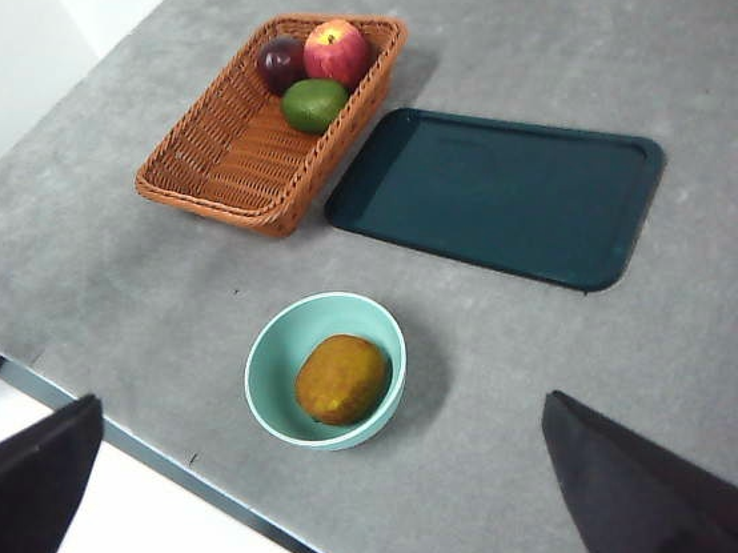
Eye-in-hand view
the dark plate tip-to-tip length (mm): 269
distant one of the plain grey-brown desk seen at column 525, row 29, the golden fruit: plain grey-brown desk
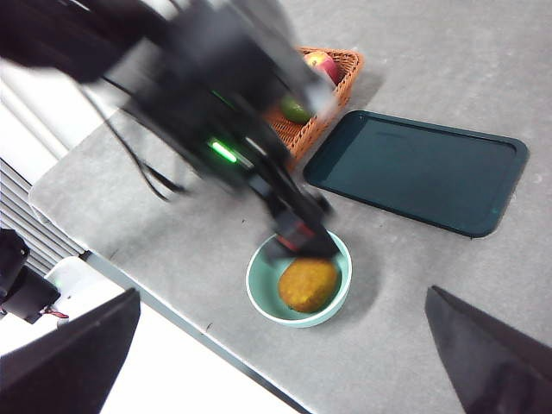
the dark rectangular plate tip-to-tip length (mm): 270
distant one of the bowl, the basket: basket
